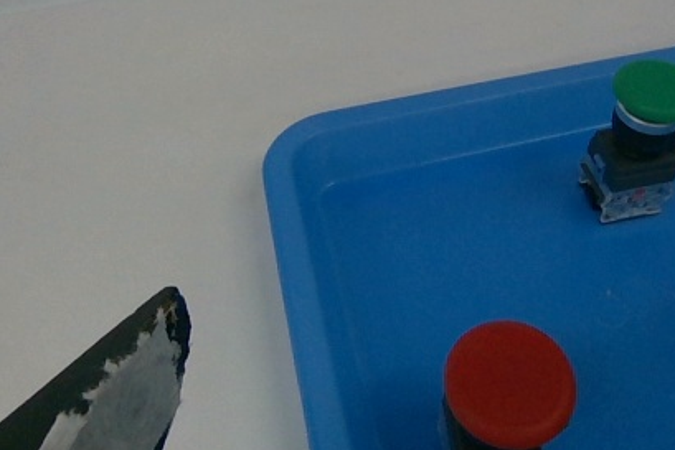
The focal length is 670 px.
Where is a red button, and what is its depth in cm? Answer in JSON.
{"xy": [510, 376], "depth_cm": 19.2}
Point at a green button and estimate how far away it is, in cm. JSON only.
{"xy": [656, 91], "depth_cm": 28.0}
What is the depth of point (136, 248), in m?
0.321
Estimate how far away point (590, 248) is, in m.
0.315
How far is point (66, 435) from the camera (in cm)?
7.0
